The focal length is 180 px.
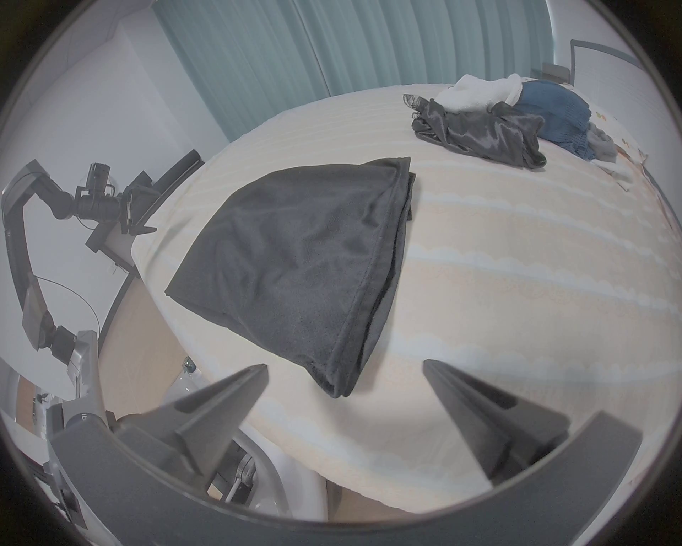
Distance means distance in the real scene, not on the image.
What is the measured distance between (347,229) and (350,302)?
75 mm

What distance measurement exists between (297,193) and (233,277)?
126mm

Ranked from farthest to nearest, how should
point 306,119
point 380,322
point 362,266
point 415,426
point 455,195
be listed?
point 306,119, point 455,195, point 362,266, point 380,322, point 415,426

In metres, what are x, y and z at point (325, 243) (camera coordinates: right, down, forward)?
(-0.013, -0.028, 0.167)

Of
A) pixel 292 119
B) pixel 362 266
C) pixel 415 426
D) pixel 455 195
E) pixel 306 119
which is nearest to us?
pixel 415 426

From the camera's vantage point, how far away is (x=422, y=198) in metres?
0.179

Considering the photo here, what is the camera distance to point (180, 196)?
0.572 metres

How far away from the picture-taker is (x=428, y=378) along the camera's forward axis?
0.090 meters

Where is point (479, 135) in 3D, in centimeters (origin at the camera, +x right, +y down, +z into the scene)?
(18.8, -18.6, 17.5)

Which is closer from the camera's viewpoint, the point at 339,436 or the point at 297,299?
the point at 339,436

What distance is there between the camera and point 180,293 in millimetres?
204

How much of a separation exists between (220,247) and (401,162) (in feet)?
0.808

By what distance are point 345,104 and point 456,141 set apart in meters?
0.692

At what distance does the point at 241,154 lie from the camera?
585mm

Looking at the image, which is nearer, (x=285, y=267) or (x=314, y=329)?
(x=314, y=329)

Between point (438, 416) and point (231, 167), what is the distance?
737 mm

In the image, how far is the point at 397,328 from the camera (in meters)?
0.118

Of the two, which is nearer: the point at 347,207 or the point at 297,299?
the point at 297,299

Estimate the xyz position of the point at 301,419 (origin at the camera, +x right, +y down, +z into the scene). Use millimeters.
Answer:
(-26, 97, 102)

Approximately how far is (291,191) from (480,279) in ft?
0.747

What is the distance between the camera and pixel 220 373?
138 mm

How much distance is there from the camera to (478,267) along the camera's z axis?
12.3 cm

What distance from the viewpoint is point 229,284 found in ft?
0.573
